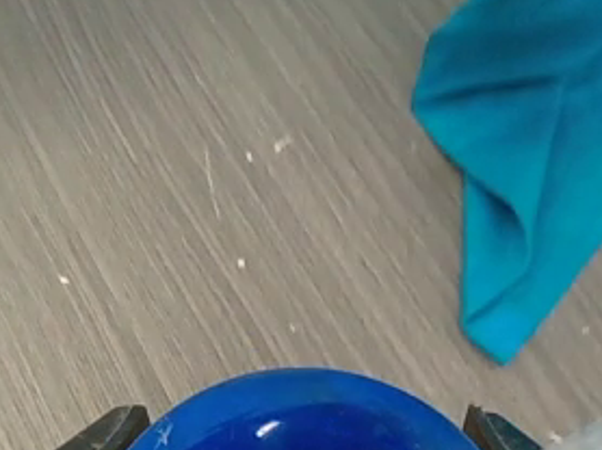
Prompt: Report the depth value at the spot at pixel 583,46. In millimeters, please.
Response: 368 millimeters

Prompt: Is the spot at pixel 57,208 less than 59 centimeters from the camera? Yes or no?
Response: Yes

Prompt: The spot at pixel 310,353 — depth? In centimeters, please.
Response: 35 centimeters

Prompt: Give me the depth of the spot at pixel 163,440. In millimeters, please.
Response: 99 millimeters

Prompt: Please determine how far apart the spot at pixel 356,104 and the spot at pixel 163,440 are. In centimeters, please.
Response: 34 centimeters

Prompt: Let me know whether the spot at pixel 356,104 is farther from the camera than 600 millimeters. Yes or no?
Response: No

